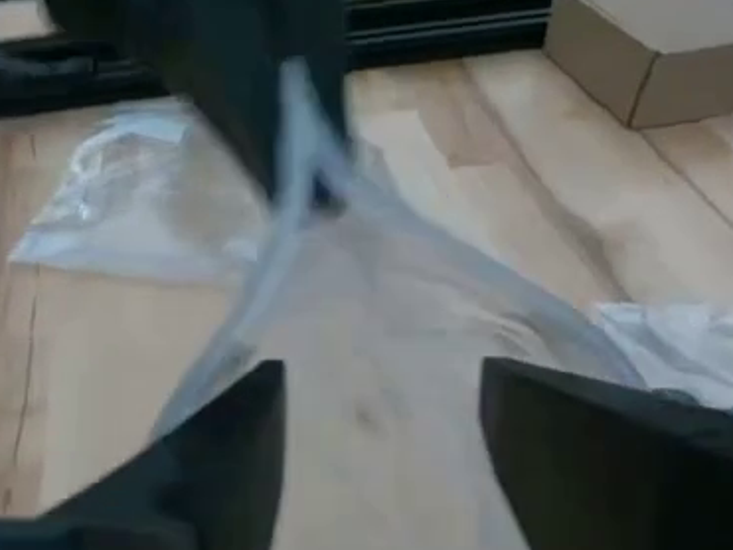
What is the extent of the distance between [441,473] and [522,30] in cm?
34.9

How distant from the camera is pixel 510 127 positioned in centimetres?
41.3

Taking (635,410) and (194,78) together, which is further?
(194,78)

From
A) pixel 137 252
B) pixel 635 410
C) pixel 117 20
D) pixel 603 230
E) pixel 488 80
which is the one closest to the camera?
pixel 635 410

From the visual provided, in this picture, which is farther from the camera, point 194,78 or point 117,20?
point 117,20

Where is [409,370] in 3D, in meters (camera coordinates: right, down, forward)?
(0.018, 0.042, 0.282)

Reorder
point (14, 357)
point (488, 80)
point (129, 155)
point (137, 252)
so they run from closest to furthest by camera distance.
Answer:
point (14, 357) → point (137, 252) → point (129, 155) → point (488, 80)

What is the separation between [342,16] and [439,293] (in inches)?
9.27

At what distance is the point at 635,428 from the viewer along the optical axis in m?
0.07

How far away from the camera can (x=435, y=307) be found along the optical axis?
12.11 inches

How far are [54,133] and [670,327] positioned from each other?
368 millimetres

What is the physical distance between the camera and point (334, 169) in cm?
7.9

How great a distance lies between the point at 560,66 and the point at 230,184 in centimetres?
25.6

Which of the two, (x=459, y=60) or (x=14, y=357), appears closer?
(x=14, y=357)

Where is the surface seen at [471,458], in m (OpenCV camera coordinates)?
(0.041, 0.072, 0.255)

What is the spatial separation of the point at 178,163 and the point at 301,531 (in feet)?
0.76

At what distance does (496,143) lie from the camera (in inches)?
15.77

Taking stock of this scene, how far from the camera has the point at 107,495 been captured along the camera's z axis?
0.204 feet

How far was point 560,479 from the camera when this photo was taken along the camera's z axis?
0.253ft

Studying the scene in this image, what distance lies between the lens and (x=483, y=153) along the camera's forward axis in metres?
0.39

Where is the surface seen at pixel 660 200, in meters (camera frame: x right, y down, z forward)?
(0.164, -0.042, 0.368)

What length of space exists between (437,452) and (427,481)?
13mm

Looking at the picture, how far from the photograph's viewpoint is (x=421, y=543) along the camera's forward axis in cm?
23.1
